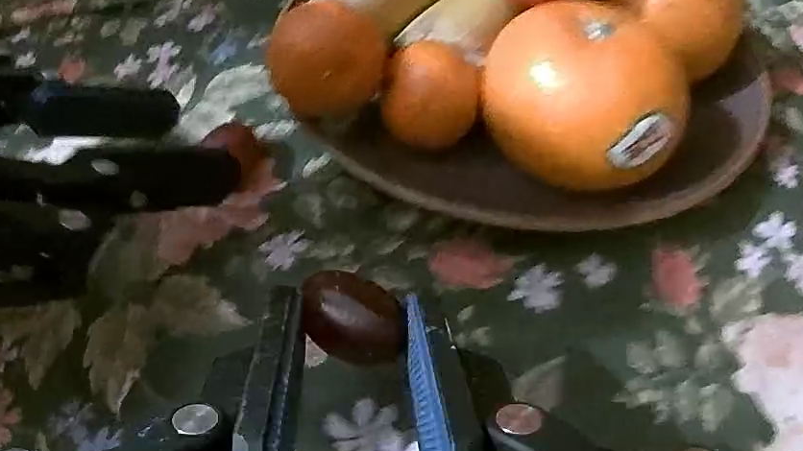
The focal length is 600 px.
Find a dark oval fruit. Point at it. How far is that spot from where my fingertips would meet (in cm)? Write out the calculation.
Where the fingertips would meet: pixel (352, 328), depth ≈ 12.9 cm
Dark oval fruit: pixel (352, 314), depth ≈ 11.5 cm
Ahead = object depth - fingertip depth = 11.5 - 12.9 = -1.4 cm
Right of the fingertips ≈ 0.0 cm
Down from the fingertips ≈ -0.7 cm
Straight-line distance = sqrt(ahead^2 + right^2 + down^2) = sqrt((-1.4)^2 + 0.0^2 + (-0.7)^2) = 1.6 cm
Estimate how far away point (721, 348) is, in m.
0.14
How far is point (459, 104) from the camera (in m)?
0.17
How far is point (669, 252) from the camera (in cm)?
15.9
